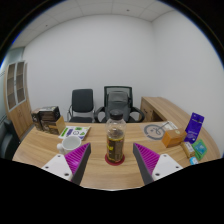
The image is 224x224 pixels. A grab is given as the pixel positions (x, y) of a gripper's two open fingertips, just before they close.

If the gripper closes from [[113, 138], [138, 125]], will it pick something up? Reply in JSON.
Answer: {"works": false, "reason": "misses"}

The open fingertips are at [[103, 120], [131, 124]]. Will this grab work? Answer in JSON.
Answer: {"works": false, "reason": "slips"}

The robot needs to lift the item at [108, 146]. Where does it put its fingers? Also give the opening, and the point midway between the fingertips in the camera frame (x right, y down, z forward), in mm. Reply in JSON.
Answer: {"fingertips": [[103, 127], [128, 119]], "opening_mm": 85, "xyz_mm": [13, 33, 253]}

